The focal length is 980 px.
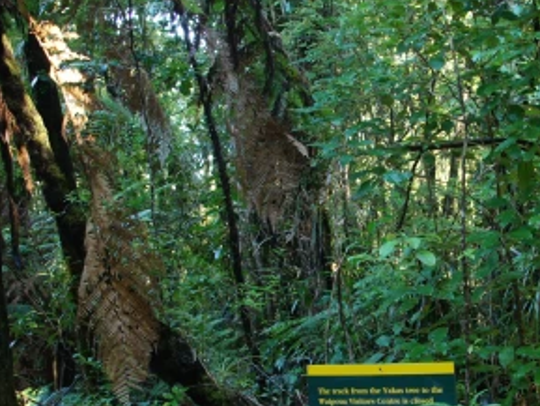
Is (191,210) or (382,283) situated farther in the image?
(191,210)

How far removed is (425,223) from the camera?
566 centimetres

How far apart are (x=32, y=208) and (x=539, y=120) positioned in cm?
443

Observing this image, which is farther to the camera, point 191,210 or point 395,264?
point 191,210

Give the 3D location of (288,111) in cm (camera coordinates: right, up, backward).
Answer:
(12, 55, -603)

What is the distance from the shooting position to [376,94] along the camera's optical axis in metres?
5.39

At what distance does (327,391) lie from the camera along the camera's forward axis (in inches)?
164

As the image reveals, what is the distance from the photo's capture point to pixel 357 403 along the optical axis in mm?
4089

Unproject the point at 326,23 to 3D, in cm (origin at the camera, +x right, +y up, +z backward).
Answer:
(40, 123, -688)

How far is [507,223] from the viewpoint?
4.64 m

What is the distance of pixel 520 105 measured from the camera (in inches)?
180

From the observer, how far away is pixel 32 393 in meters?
7.32

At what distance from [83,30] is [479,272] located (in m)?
2.91

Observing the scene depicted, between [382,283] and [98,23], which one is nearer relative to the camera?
[382,283]

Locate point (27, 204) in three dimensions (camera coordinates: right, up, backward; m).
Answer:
(-1.72, -0.03, -7.31)

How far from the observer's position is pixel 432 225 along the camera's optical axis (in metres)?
5.60

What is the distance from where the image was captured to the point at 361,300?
5.45 meters

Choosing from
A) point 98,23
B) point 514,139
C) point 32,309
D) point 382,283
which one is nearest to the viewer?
point 514,139

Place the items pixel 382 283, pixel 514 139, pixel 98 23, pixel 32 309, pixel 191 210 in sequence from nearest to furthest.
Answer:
pixel 514 139
pixel 382 283
pixel 98 23
pixel 32 309
pixel 191 210

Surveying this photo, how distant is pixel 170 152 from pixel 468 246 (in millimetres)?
2583

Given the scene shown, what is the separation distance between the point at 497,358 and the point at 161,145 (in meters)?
2.77

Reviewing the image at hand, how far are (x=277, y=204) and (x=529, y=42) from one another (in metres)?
1.78

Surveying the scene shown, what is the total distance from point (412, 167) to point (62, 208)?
200 centimetres
